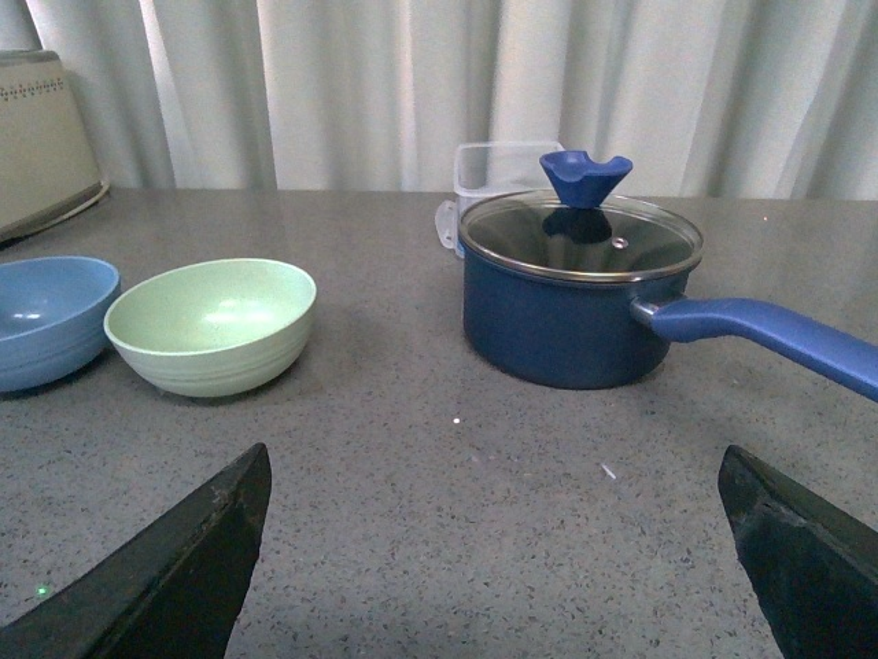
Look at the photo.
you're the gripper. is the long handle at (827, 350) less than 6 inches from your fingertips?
no
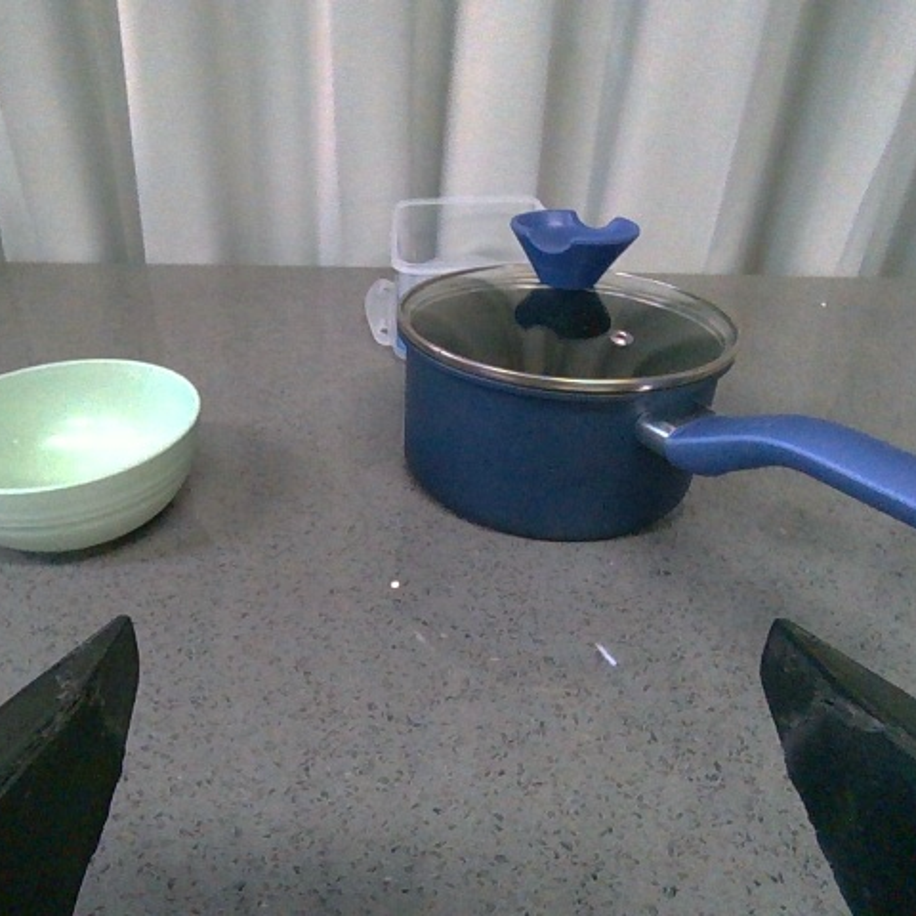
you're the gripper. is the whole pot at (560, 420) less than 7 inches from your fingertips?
no
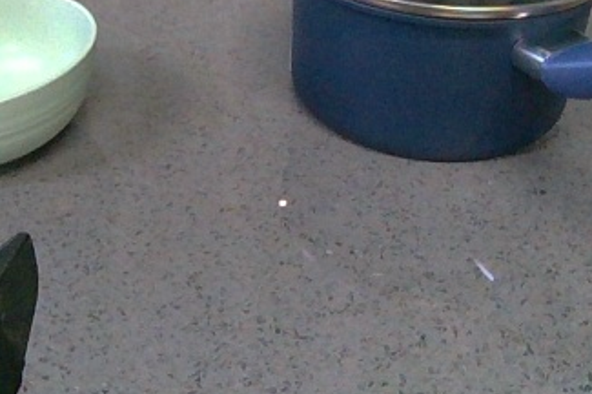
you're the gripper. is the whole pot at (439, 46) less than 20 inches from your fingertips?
yes
